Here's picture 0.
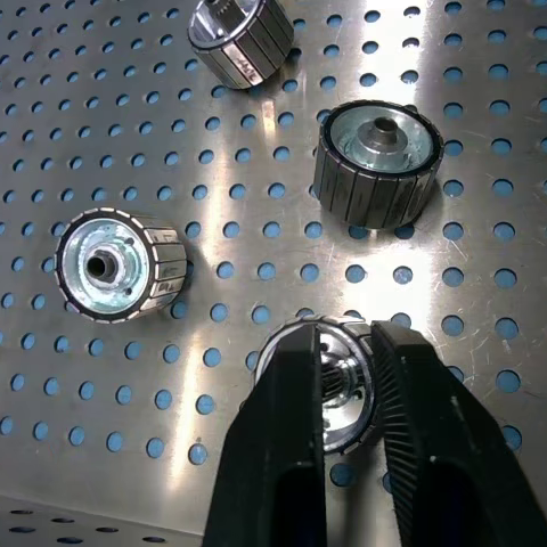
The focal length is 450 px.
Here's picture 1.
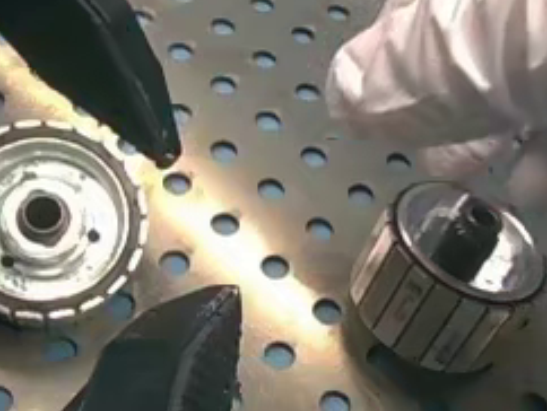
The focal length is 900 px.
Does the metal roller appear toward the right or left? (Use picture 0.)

right

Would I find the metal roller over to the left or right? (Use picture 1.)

right

